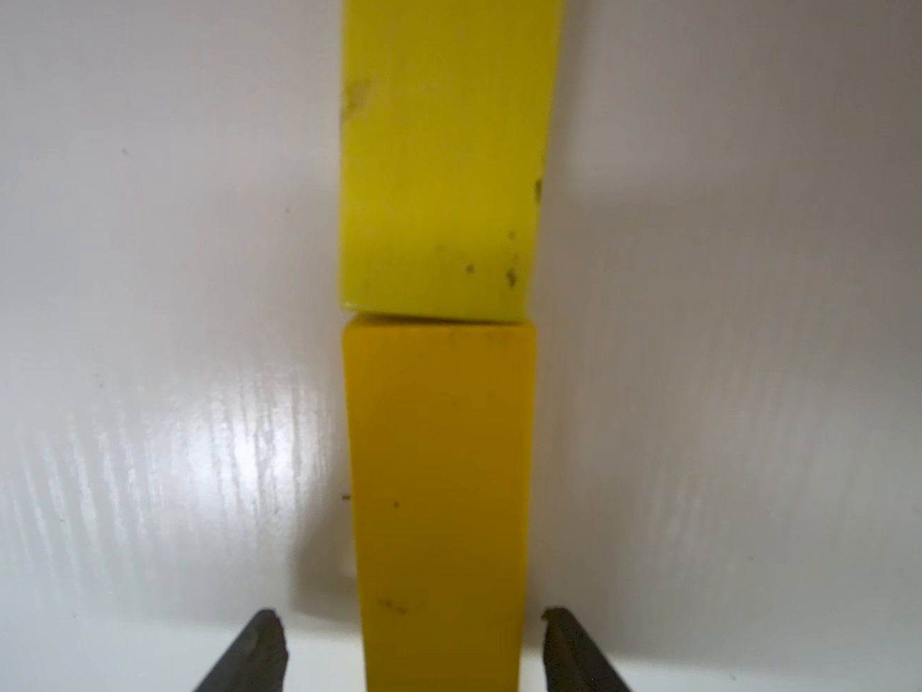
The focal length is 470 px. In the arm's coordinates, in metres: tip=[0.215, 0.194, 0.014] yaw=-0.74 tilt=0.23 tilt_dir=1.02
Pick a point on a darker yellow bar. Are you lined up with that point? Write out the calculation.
Darker yellow bar: at (439, 512)
Going straight down, the gripper lands at: (409, 640)
Error right in the picture ≈ 0.005 m
Error up in the picture ≈ 0.030 m
Picture right, in the arm's axes = (cos(yaw), sin(yaw)) = (cos(-0.74), sin(-0.74)) = (0.738, -0.674)
Picture up, in the arm's axes = (-sin(yaw), cos(yaw)) = (0.674, 0.738)
Move = error right · picture right + error up · picture up = 0.005 · (0.738, -0.674) + 0.030 · (0.674, 0.738) = (0.024, 0.019) m
New position = tip + move = (0.215, 0.194) + (0.024, 0.019) = (0.239, 0.213) m
Length of the move = √(0.024² + 0.019²) = 0.031 m
Lined up (within 0.02 m)? 0.031 ≥ 0.02, so no
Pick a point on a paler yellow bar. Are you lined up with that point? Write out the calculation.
Paler yellow bar: at (448, 140)
Going straight down, the gripper lands at: (409, 640)
Error right in the picture ≈ 0.005 m
Error up in the picture ≈ 0.085 m
Picture right, in the arm's axes = (cos(yaw), sin(yaw)) = (cos(-0.74), sin(-0.74)) = (0.738, -0.674)
Picture up, in the arm's axes = (-sin(yaw), cos(yaw)) = (0.674, 0.738)
Move = error right · picture right + error up · picture up = 0.005 · (0.738, -0.674) + 0.085 · (0.674, 0.738) = (0.061, 0.059) m
New position = tip + move = (0.215, 0.194) + (0.061, 0.059) = (0.276, 0.253) m
Length of the move = √(0.061² + 0.059²) = 0.085 m
Lined up (within 0.02 m)? 0.085 ≥ 0.02, so no
